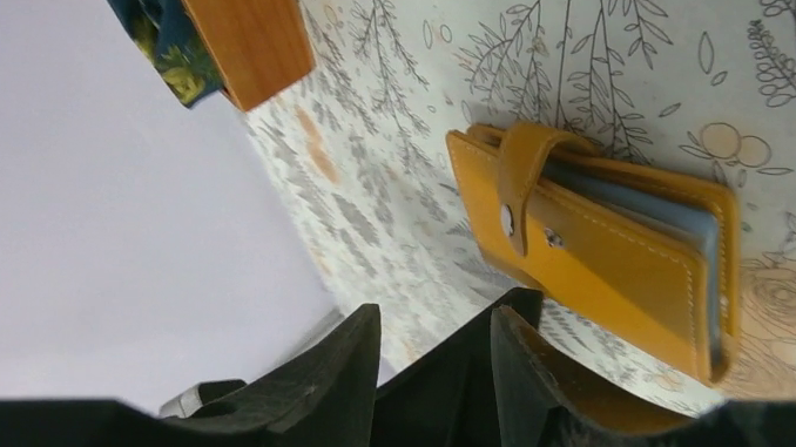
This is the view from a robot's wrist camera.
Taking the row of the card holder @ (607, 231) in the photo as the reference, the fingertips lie below it.
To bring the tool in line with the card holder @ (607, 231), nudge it right.
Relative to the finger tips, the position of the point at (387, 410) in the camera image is lower.
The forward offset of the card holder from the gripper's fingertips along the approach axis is 0.009 metres.
